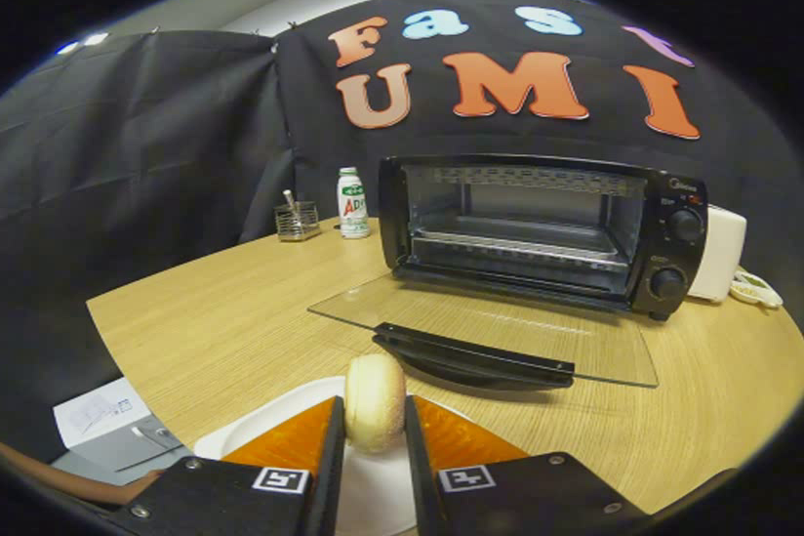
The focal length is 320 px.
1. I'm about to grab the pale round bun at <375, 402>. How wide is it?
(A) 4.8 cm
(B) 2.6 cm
(B)
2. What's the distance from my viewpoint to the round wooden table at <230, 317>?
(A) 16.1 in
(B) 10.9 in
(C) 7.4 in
(A)
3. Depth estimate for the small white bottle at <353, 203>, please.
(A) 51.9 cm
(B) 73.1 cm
(B)
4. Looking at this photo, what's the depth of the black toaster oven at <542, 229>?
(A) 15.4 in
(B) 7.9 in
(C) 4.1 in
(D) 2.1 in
(A)
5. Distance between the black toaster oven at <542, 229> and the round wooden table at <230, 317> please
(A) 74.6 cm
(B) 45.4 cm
(B)
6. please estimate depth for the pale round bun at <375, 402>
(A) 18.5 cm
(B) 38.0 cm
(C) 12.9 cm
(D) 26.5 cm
(C)
